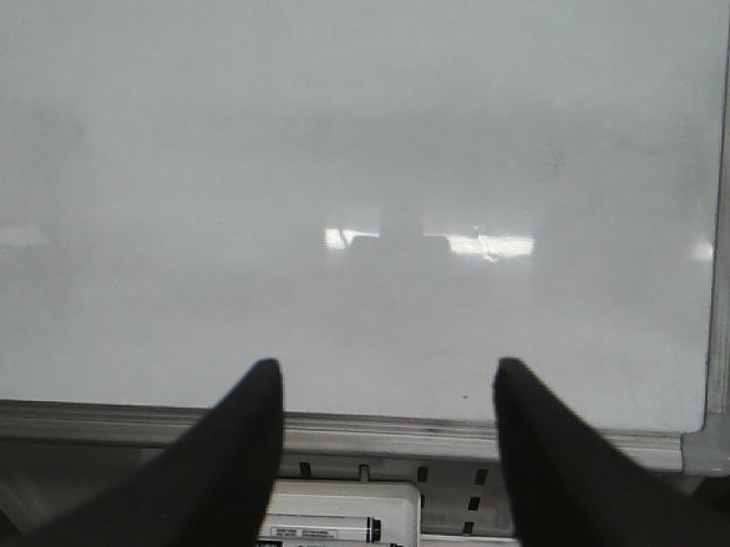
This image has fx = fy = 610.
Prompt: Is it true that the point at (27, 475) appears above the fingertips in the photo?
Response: No.

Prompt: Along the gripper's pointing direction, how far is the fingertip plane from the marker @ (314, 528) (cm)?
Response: 21.8 cm in the pointing direction.

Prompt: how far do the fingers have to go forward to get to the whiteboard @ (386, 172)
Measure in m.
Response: The whiteboard @ (386, 172) is 0.187 m ahead.

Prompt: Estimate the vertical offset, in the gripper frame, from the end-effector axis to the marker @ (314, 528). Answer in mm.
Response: Move the gripper 258 mm down.

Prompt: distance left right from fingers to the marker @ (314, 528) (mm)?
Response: From here, 52 mm left.

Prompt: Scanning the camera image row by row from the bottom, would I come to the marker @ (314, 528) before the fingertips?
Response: Yes.

